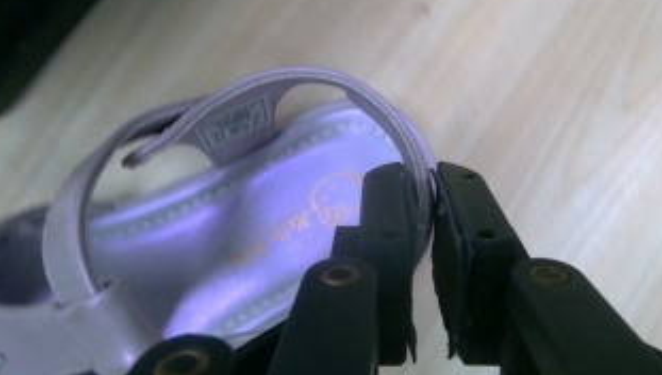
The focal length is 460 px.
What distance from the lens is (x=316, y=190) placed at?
156 mm

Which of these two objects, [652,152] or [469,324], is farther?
[652,152]

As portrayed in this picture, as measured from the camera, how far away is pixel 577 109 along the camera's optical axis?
0.16m

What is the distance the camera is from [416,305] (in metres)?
0.16

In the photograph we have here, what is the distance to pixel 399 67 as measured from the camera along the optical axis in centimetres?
15.9

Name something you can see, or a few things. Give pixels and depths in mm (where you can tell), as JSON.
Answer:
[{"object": "lilac sandal", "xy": [190, 237], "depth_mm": 150}, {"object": "thin strap", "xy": [241, 113]}]

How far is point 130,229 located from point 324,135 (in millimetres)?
66

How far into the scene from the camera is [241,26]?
15.8 centimetres

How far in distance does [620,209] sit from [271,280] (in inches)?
5.00

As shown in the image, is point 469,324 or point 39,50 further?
point 39,50

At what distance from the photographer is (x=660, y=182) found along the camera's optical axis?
160 millimetres

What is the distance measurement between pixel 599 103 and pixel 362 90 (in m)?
0.10

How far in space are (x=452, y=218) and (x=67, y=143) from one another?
131 millimetres

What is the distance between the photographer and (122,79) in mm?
158

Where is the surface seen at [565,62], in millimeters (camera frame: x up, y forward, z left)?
(45, 160, -85)

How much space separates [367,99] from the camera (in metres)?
0.11

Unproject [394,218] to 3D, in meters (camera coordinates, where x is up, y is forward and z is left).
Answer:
(-0.006, 0.086, -0.012)

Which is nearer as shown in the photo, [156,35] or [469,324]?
[469,324]
